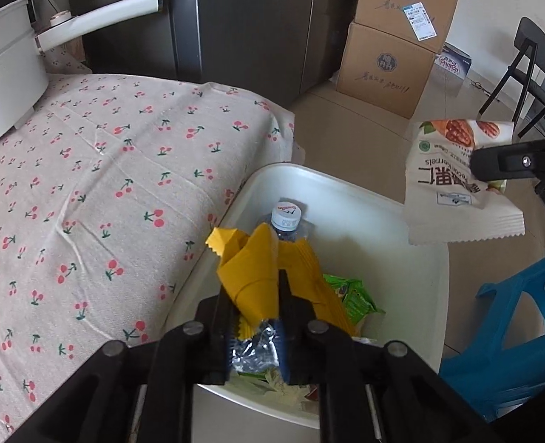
- Report the depth value at the green packet at (355, 298). (Unit: inches) Answer in JSON.
- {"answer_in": 10.7}
- Report the depth value at pixel (131, 220). (Unit: inches) Answer in JSON.
- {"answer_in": 6.2}
- Report the depth value at the plastic bottle at (287, 221). (Unit: inches) Answer in JSON.
- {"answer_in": 10.8}
- Report the depth value at the yellow wrapper at (251, 268). (Unit: inches) Answer in JSON.
- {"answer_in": 3.9}
- Report the depth value at the cherry-print cloth at (96, 200). (Unit: inches) Answer in JSON.
- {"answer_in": 6.3}
- Report the depth value at the white bin at (427, 285). (Unit: inches) Answer in JSON.
- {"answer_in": 9.0}
- What's the distance from my viewpoint to pixel (386, 338)? (Unit: inches) Answer in JSON.
- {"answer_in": 10.3}
- Please report the distance between the lens and pixel (307, 36). (Unit: inches) Answer in JSON.
- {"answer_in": 23.5}
